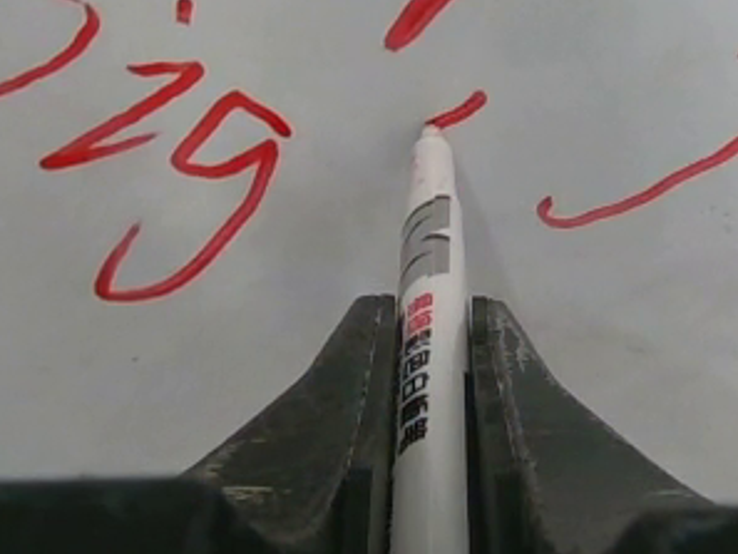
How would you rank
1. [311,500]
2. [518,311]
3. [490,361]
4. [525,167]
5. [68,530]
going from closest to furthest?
1. [68,530]
2. [311,500]
3. [490,361]
4. [525,167]
5. [518,311]

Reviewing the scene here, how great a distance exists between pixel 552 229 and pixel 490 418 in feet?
0.356

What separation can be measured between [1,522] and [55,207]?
0.621 feet

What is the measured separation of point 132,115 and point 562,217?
0.090 metres

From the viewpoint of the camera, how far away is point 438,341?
0.127 meters

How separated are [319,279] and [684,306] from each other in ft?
0.263

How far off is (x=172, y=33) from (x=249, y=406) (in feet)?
0.309

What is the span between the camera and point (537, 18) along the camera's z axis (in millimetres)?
177

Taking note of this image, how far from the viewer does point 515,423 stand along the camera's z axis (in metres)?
0.097

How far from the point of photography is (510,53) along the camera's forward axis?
182 millimetres

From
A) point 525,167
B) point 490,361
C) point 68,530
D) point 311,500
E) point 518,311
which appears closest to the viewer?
point 68,530

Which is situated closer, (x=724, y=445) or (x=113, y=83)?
(x=113, y=83)

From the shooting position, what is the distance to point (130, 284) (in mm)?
225

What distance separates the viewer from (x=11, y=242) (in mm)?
222

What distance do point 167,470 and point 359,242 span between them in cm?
8.7

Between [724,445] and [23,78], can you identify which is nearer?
[23,78]

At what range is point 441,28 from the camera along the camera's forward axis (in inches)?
7.12

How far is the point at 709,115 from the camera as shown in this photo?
0.184 metres

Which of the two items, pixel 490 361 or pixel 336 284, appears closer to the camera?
pixel 490 361

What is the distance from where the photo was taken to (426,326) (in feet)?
0.429

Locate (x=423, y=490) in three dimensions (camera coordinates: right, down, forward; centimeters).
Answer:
(0.6, 2.2, 10.3)

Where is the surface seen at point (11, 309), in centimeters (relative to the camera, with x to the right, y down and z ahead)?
(-8.2, 0.7, 23.3)

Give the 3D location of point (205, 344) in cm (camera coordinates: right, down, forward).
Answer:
(-3.8, 1.5, 23.2)
